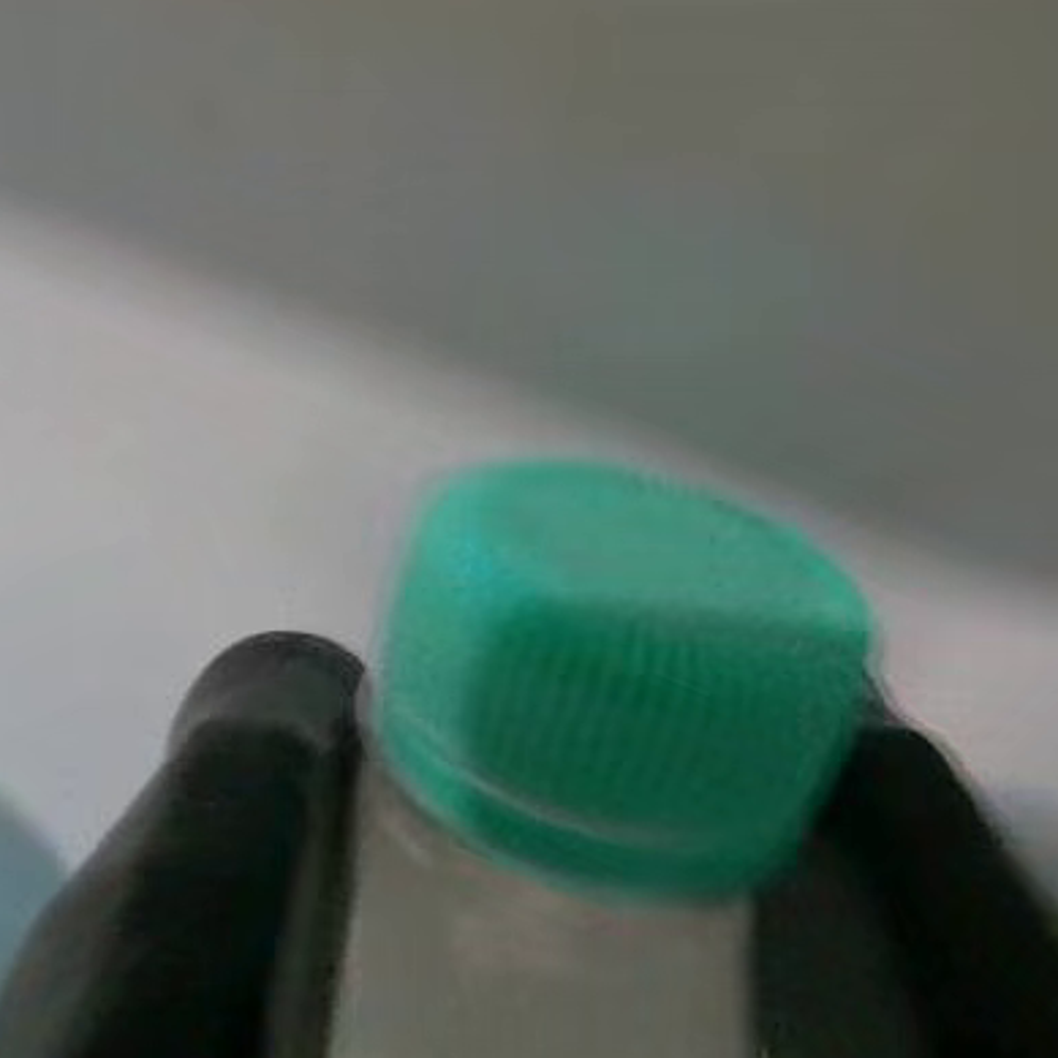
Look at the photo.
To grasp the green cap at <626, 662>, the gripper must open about 3 centimeters.
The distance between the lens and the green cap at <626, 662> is 6 centimeters.
